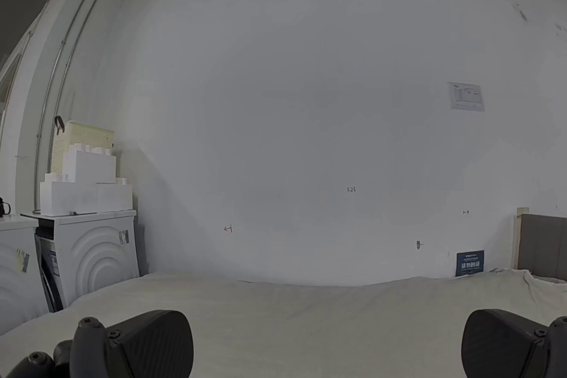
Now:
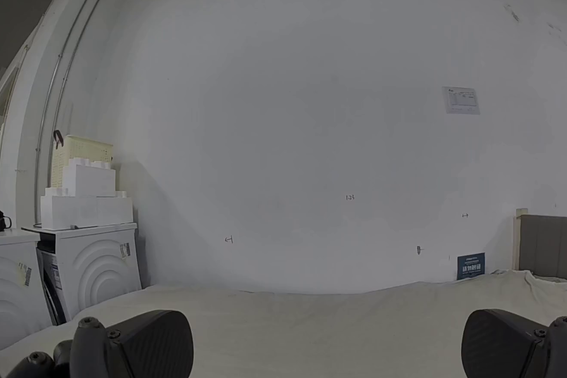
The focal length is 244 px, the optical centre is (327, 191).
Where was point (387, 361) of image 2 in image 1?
[384, 355]
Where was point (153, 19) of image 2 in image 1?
[157, 6]
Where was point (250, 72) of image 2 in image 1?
[254, 61]
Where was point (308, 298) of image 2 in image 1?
[306, 290]
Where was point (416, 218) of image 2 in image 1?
[417, 212]
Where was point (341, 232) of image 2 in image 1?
[342, 224]
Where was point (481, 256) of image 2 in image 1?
[480, 253]
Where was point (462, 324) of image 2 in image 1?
[462, 323]
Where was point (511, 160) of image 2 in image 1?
[514, 159]
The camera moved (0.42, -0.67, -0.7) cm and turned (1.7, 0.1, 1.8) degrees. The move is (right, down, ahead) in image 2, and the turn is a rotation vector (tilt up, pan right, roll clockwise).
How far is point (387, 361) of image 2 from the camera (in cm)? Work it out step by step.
Same point in image 1: (384, 355)
Lens distortion: too large to triangulate
Depth ~ 53.4 cm
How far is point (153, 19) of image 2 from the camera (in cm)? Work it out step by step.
Same point in image 1: (157, 6)
Lens distortion: too large to triangulate
Depth ~ 133.9 cm
